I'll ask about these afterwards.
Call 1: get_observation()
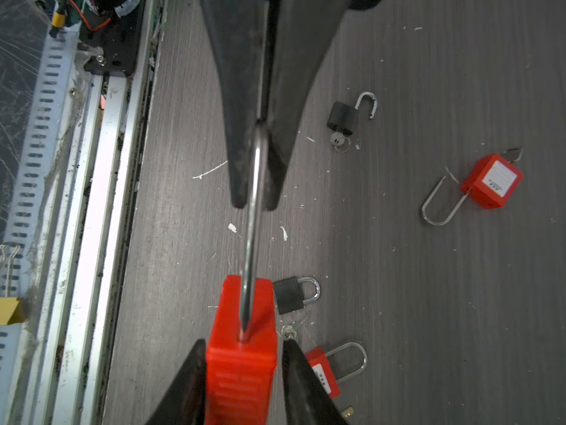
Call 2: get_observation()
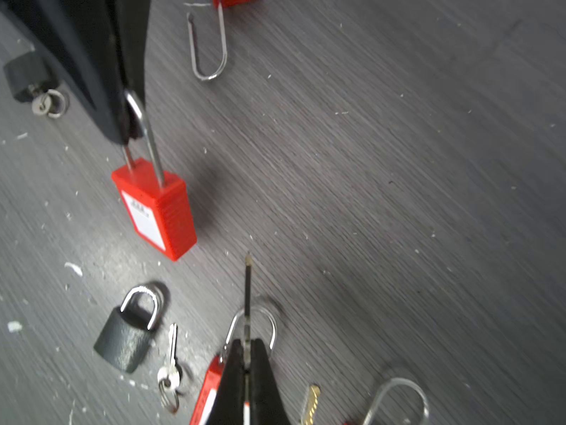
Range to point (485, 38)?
19.0 centimeters
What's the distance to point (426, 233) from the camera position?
17.3 centimeters
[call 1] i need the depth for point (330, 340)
27.2 centimeters
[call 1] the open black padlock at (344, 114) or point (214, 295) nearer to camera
point (214, 295)
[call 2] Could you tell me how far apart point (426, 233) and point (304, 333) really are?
10.1 centimeters
